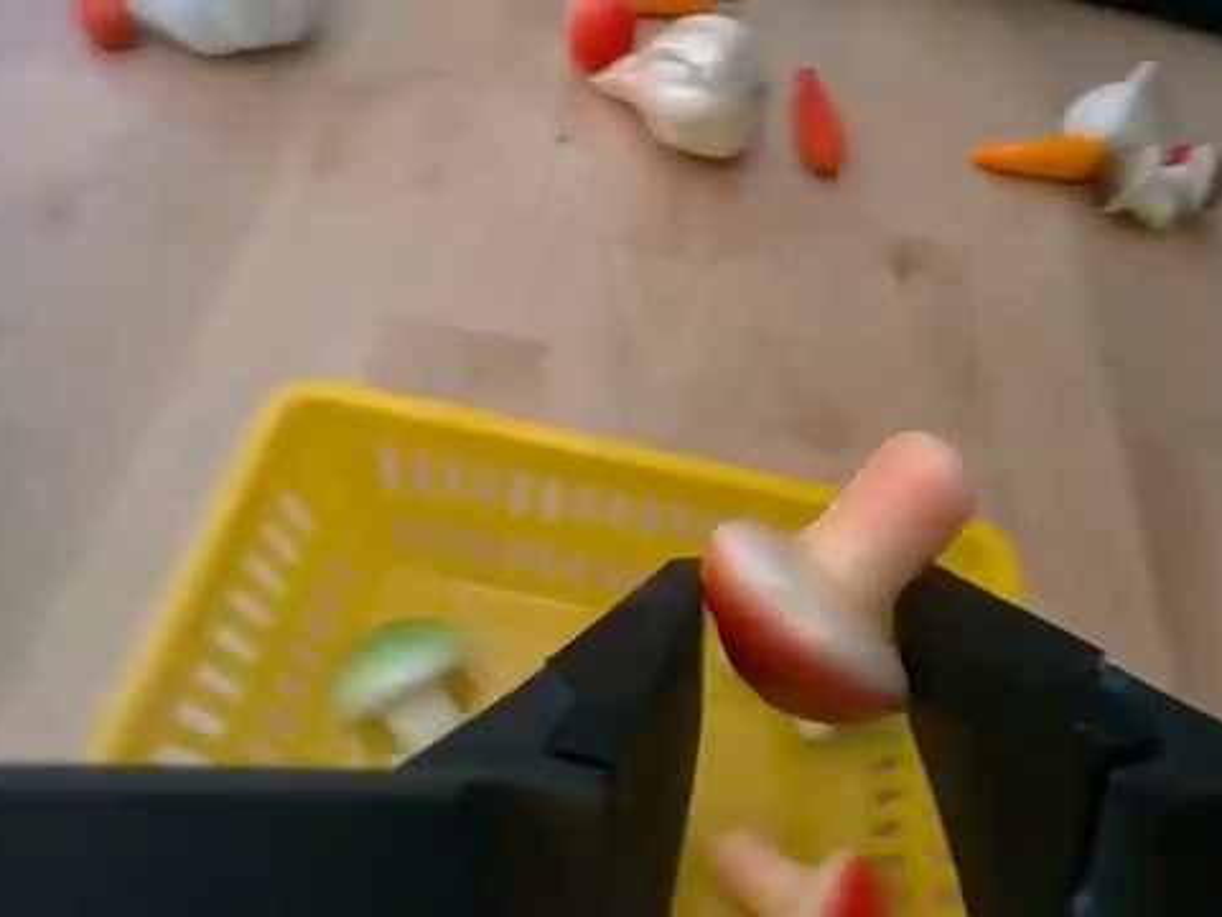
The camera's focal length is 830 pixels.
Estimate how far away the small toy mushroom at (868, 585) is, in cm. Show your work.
Physical span: about 3.0 cm
Edges: (728, 657), (946, 546)
Apparent span = sqrt((946 - 728)^2 + (657 - 546)^2) = 245 px
Depth = focal length * physical span / apparent span = 830 * 3.0 / 245 = 10.2 cm
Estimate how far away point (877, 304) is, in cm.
28.4
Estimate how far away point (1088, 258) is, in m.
0.320
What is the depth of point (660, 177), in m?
0.296
